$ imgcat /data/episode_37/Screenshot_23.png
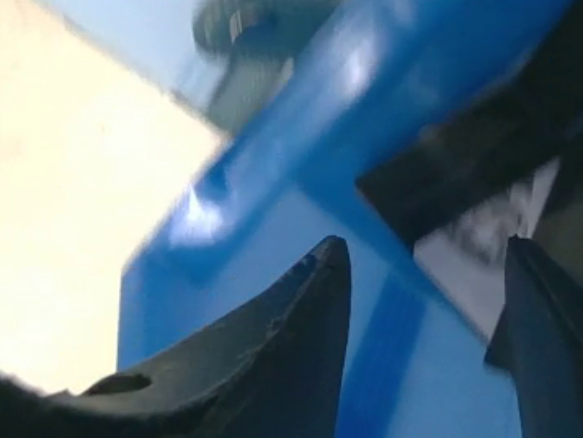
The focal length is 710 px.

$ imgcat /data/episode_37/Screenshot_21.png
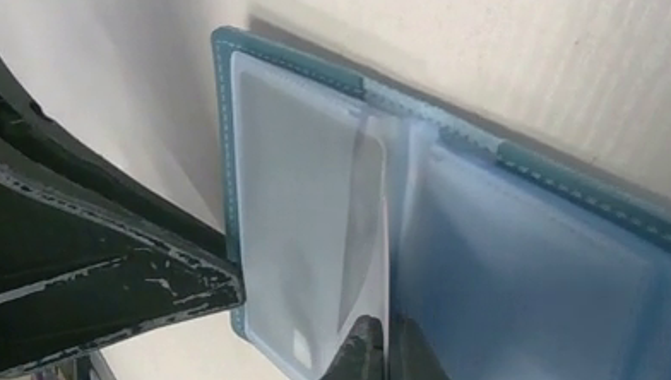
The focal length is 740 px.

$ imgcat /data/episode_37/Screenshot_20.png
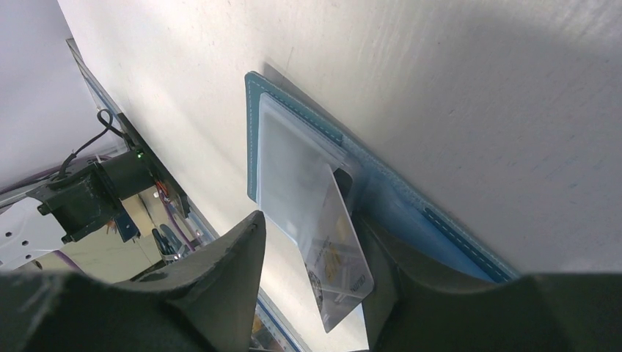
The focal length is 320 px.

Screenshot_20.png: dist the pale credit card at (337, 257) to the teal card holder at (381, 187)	1.4 in
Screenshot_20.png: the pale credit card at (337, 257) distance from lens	5.2 in
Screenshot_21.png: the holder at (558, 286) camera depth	5.1 in
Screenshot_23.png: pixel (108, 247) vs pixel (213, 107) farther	Pixel (108, 247)
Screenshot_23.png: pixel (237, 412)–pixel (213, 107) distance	5.7 in
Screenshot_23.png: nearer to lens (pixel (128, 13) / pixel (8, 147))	Pixel (128, 13)
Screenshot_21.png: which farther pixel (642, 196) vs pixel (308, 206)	Pixel (308, 206)
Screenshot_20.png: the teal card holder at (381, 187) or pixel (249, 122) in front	The teal card holder at (381, 187)
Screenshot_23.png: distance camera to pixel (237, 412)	2.7 in
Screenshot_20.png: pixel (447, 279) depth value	2.8 in
